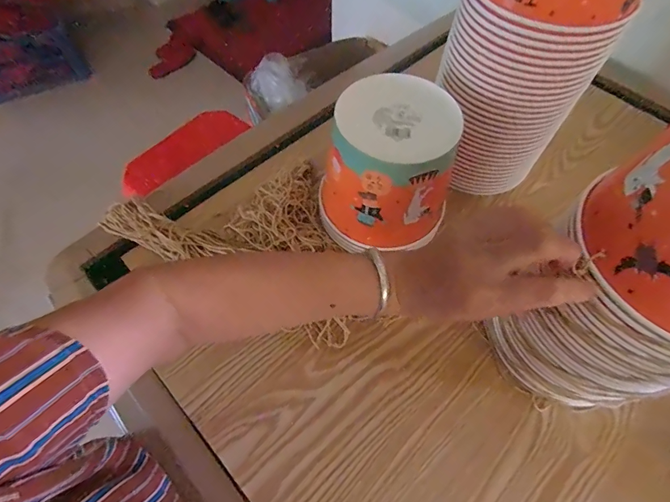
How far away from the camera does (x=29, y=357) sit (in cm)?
21.0

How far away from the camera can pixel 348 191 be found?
16.13 inches

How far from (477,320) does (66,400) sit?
0.394 meters

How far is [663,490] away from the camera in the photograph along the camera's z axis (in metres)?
0.364

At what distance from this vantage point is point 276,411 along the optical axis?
1.305 ft

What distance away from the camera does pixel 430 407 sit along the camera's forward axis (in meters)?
0.400

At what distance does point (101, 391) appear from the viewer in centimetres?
23.5

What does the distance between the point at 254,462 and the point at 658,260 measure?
37.1 cm

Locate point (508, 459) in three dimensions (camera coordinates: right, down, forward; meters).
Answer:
(0.173, 0.208, 0.379)

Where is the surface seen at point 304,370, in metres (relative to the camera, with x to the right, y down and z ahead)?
(-0.033, 0.131, 0.418)

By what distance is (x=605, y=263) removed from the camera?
10.22 inches

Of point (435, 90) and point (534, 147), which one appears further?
point (534, 147)

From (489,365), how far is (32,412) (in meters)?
0.402

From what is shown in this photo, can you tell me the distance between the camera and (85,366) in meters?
0.227

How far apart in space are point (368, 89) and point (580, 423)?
0.413 meters

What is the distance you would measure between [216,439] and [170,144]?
0.695m

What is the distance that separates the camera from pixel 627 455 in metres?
0.378

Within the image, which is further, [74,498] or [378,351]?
[378,351]

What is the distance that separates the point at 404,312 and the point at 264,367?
17.1cm

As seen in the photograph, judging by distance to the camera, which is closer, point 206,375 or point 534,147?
point 206,375

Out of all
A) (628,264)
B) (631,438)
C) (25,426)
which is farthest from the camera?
(631,438)

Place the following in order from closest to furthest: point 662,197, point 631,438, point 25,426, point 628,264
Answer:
point 25,426, point 662,197, point 628,264, point 631,438

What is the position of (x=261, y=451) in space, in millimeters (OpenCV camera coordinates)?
(-74, 201, 379)
